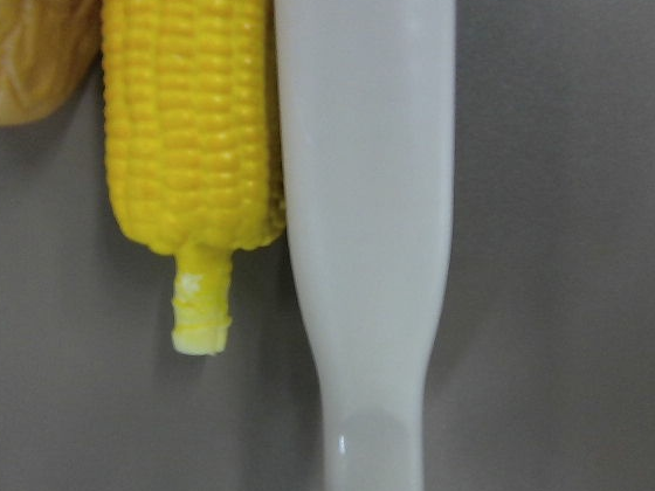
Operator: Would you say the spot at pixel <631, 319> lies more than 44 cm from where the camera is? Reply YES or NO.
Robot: NO
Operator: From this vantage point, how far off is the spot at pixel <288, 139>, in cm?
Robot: Roughly 11.6 cm.
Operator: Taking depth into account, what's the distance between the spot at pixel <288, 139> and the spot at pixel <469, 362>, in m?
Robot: It's about 0.105 m.
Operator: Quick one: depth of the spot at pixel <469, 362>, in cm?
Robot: Maybe 18.0 cm.
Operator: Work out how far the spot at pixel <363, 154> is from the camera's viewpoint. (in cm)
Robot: It's 11.1 cm away.
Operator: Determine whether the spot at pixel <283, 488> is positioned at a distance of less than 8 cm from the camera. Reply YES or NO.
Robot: NO
